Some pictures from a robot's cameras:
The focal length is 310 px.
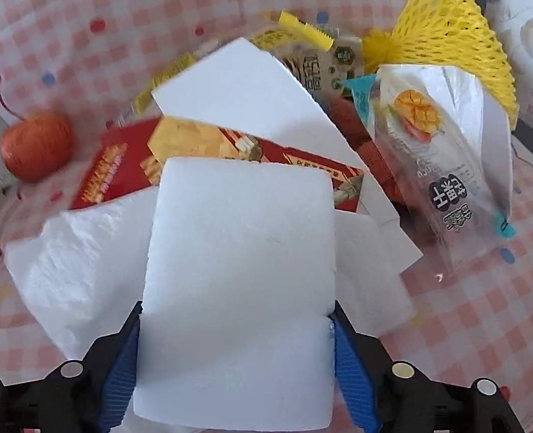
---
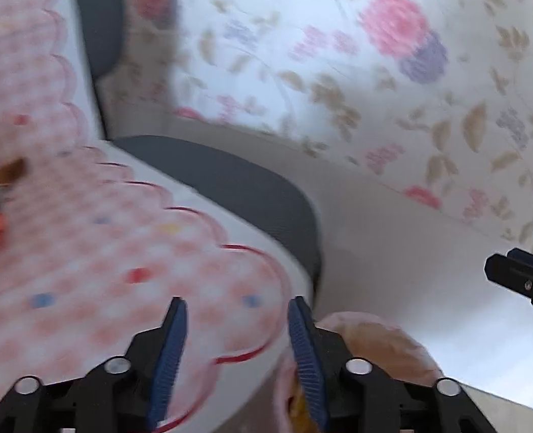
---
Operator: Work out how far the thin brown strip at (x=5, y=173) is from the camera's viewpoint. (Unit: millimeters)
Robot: 273 millimeters
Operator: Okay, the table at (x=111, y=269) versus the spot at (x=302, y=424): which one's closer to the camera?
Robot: the table at (x=111, y=269)
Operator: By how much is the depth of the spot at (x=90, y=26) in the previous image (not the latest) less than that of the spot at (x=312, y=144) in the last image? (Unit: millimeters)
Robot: 344 millimeters
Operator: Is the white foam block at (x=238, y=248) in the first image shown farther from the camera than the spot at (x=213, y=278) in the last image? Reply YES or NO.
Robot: NO
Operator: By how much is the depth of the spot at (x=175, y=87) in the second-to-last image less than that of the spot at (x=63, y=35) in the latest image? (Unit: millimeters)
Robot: 125 millimeters
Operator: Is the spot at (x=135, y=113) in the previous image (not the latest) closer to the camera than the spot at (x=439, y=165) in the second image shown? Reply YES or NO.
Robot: YES
